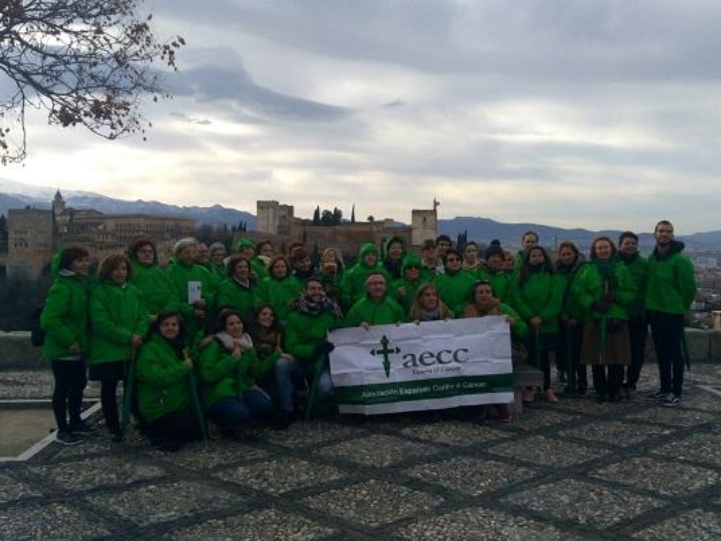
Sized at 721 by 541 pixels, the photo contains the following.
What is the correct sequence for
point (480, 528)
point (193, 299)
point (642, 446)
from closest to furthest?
point (480, 528) < point (642, 446) < point (193, 299)

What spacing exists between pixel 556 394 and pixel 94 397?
18.9 ft

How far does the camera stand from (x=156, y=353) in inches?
276

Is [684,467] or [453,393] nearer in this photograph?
[684,467]

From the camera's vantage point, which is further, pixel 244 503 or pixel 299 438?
pixel 299 438

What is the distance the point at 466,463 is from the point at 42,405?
5299mm

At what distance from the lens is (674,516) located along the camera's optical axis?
5234 millimetres

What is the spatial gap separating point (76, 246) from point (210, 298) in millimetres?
1831

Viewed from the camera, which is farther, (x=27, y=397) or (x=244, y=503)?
(x=27, y=397)

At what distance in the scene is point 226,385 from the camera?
24.0 ft

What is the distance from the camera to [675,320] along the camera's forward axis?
8758 millimetres

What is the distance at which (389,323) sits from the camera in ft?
26.9

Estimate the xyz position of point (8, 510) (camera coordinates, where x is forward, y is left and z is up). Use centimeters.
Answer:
(540, 249, -170)

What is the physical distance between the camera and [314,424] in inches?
313

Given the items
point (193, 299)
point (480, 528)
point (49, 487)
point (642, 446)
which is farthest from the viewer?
point (193, 299)

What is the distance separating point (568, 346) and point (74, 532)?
6117mm

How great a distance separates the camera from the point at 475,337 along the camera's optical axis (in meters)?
8.19

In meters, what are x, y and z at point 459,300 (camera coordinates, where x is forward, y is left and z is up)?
(9.00, -1.18, -0.36)

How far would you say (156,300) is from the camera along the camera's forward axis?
811cm

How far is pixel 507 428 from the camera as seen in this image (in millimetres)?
7729

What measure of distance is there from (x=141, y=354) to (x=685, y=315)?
6162 mm

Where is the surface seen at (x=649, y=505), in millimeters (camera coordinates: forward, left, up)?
(5435, -2094, -1704)

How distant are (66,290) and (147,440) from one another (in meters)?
1.62
